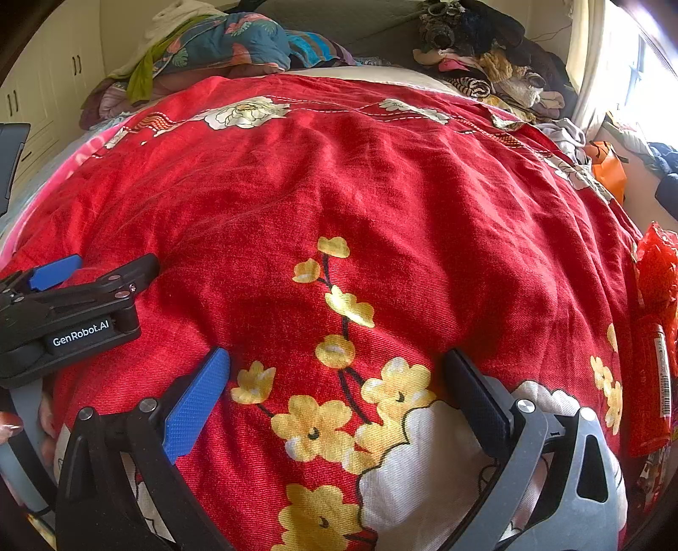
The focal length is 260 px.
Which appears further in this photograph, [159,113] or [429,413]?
[159,113]

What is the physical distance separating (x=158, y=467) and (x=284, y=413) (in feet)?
0.162

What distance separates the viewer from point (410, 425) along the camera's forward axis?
0.078m

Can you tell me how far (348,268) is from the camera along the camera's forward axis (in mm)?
111

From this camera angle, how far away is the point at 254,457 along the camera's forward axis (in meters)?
0.070

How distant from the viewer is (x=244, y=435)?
75mm

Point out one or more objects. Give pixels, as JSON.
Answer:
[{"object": "orange bag", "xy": [610, 170]}, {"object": "crinkled red plastic wrapper", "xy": [655, 339]}]

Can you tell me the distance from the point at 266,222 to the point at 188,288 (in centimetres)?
4.7

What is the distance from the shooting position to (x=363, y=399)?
0.083m

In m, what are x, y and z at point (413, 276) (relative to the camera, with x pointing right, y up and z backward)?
(0.032, 0.001, -0.105)

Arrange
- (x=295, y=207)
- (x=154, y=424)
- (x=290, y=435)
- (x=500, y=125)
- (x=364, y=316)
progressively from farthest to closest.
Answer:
(x=500, y=125), (x=295, y=207), (x=364, y=316), (x=290, y=435), (x=154, y=424)

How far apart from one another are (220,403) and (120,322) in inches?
2.04

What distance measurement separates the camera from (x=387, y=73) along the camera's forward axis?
90.7cm

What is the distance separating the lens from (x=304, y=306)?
98mm

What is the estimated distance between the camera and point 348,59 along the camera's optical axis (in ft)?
3.299

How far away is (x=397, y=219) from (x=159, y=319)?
0.406ft

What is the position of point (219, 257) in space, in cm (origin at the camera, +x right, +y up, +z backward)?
(-5.3, 1.0, -10.8)

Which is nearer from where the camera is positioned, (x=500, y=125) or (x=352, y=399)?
(x=352, y=399)
